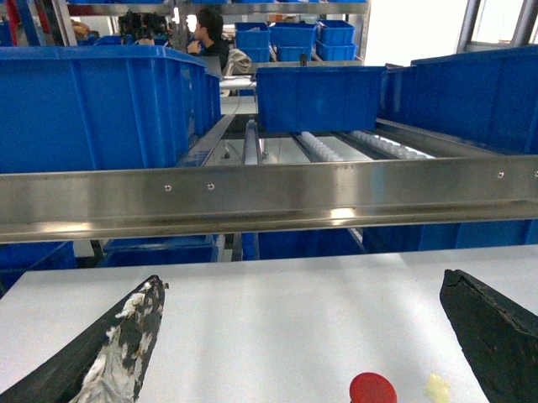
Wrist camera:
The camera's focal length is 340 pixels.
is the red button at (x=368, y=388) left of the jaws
No
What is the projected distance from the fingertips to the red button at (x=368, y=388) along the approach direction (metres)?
About 0.090 m.
